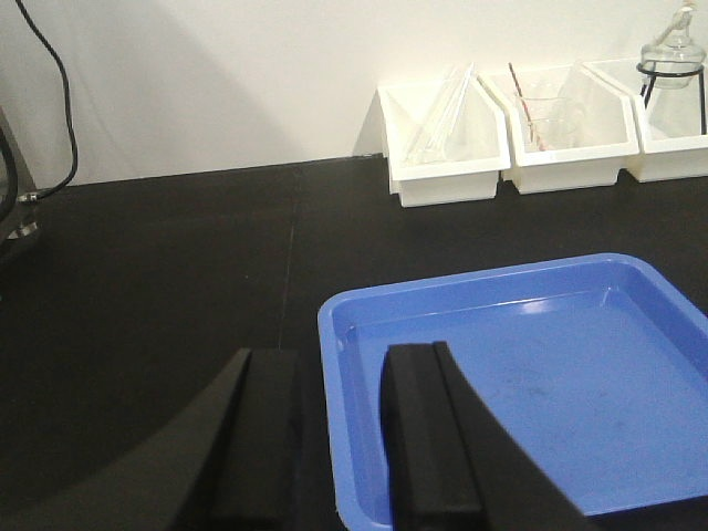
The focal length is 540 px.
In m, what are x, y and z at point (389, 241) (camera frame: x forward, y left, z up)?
(0.684, -0.060, 0.003)

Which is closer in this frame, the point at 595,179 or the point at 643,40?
the point at 595,179

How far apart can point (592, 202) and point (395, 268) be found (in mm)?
285

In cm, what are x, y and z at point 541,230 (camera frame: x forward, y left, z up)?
(66.9, -24.3, 1.7)

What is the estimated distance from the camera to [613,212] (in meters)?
0.684

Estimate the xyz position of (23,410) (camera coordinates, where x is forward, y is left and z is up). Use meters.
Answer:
(0.500, 0.288, -0.151)

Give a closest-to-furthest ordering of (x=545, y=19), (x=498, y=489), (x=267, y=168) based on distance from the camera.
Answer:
(x=498, y=489) < (x=545, y=19) < (x=267, y=168)

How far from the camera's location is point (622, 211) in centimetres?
68.4

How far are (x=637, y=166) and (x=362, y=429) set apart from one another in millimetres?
547

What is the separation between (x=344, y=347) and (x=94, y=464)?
22.8 cm

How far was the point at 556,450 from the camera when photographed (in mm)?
403

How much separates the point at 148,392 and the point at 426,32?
25.43 inches

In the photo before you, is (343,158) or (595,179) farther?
(343,158)

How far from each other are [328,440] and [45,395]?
27.7 centimetres

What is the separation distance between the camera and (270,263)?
0.671 metres

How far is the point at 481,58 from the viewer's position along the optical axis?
2.827 ft

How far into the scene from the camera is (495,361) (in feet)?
1.598

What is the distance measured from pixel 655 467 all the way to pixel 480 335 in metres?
0.174

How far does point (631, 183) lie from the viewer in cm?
74.4

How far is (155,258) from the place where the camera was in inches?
28.11

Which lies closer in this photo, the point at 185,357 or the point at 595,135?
the point at 185,357

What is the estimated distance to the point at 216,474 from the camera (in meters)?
0.078

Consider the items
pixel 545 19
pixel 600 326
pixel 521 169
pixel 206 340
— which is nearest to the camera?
pixel 600 326
